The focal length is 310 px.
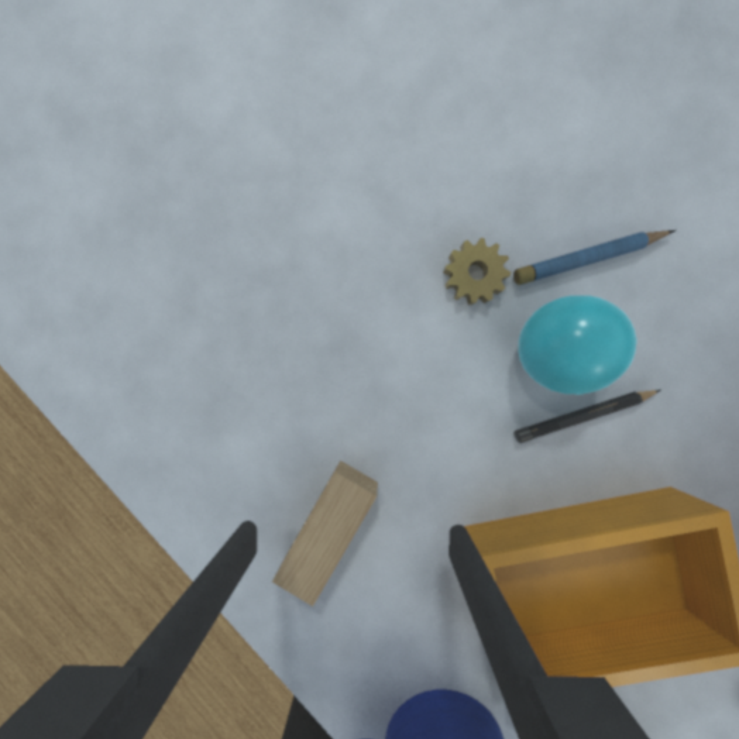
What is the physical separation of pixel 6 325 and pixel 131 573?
140.6cm

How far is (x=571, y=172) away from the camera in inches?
8.18

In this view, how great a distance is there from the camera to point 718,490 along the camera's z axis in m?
0.205

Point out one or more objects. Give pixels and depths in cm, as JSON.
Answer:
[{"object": "pen", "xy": [587, 255], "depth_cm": 19.7}, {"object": "pencil", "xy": [583, 415], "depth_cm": 20.1}, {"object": "block", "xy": [326, 533], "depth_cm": 19.5}, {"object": "ball", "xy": [577, 344], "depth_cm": 15.6}, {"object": "tray", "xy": [625, 587], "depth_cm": 20.6}, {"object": "gear", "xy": [484, 263], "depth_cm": 20.2}]

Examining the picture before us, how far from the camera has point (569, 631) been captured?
20.6 cm

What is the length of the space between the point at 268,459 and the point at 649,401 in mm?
260

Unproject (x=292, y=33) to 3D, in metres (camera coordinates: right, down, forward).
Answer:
(-0.053, -0.228, 0.216)

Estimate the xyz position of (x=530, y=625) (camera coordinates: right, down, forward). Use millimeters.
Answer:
(109, 173, 209)

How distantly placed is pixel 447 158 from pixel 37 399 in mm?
337

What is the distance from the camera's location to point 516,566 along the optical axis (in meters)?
0.209

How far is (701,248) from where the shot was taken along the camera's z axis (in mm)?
204

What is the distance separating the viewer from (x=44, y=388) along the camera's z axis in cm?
22.8

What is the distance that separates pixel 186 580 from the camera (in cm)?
117.5

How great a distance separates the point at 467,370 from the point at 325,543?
0.474ft

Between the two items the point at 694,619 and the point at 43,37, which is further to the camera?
the point at 43,37

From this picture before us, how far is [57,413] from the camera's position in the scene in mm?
228
